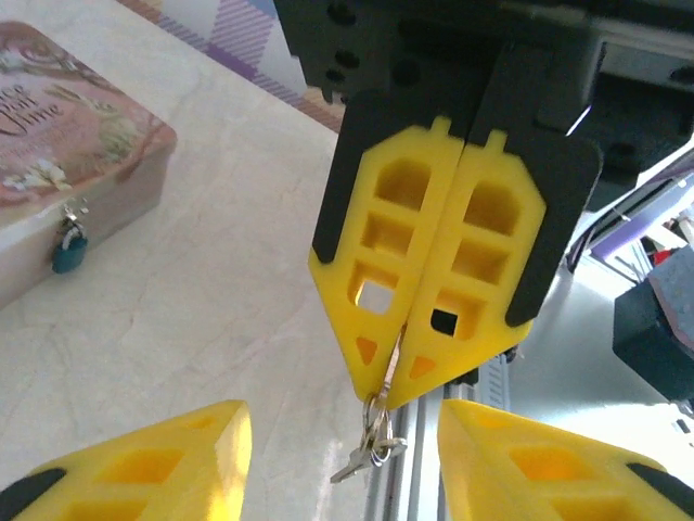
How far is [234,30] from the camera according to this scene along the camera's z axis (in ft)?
2.251

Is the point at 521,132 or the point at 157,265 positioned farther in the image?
the point at 157,265

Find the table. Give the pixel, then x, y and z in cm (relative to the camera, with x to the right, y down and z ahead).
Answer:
[217,293], at (-11.7, 3.0, 40.2)

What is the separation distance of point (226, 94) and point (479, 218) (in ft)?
1.940

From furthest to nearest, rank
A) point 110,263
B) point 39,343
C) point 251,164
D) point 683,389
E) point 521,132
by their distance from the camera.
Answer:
point 683,389 → point 251,164 → point 110,263 → point 39,343 → point 521,132

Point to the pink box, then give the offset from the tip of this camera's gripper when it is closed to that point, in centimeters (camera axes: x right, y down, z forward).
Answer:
[65, 141], offset (-21.0, -12.6, 22.7)

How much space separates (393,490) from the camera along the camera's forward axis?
1.188 ft

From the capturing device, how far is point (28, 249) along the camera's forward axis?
0.940ft

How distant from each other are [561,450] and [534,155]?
5.5 centimetres

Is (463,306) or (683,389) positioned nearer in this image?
(463,306)

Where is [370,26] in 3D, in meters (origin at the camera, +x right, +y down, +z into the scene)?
(0.007, -0.053, 0.095)

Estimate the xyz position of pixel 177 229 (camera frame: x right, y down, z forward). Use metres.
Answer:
(-0.164, -0.032, 0.425)

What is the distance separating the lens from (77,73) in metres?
0.369

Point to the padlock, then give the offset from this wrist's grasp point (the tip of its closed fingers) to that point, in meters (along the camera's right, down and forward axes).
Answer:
[68, 252], offset (-0.206, -0.042, 0.226)

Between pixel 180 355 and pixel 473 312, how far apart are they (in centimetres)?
30.9

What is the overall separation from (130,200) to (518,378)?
18.81 inches

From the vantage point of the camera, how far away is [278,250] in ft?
1.546

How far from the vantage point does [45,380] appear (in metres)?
0.294

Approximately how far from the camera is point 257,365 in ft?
1.234

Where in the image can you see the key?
(361, 461)

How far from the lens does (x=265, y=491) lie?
317 millimetres
